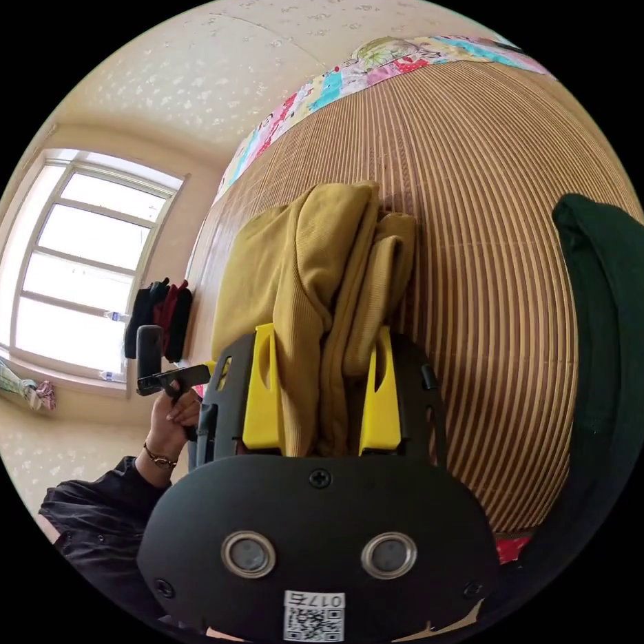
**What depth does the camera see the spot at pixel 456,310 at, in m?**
approx. 0.13 m

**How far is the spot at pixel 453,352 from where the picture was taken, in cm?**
approx. 13 cm

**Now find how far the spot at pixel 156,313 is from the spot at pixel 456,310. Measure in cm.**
approx. 90 cm

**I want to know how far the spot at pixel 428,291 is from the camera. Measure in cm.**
approx. 15 cm

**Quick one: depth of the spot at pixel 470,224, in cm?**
approx. 13 cm

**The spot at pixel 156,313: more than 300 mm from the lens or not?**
yes

